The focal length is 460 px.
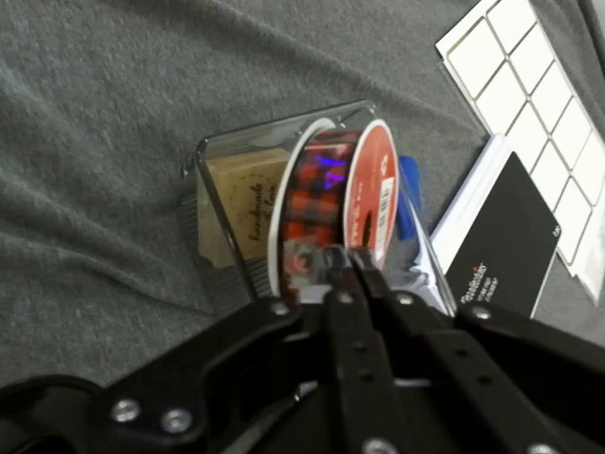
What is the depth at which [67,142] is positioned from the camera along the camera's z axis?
21.2 cm

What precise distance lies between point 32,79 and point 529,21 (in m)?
0.55

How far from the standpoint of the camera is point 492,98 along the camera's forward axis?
0.47 m

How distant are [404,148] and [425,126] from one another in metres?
0.04

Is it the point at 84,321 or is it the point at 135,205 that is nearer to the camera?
the point at 84,321

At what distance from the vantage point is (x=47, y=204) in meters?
0.20

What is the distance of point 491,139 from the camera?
44.9cm

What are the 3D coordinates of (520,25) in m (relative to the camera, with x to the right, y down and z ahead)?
(0.245, -0.227, 0.542)

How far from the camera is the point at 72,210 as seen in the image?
209 mm

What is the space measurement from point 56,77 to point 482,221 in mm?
336

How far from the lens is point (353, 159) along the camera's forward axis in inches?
7.16

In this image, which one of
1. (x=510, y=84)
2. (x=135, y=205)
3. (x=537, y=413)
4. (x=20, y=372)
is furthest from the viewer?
(x=510, y=84)

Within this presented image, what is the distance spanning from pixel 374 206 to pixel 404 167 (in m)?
0.16

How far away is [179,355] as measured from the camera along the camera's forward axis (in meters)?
0.10

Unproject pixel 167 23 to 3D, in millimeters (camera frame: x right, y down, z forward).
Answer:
(-77, -116, 259)

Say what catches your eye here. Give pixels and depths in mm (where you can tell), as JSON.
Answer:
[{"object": "tan block", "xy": [242, 209], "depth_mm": 216}, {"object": "clear case", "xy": [228, 229]}]

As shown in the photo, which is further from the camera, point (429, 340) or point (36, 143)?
point (36, 143)

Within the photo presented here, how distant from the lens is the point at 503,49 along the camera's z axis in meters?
0.51
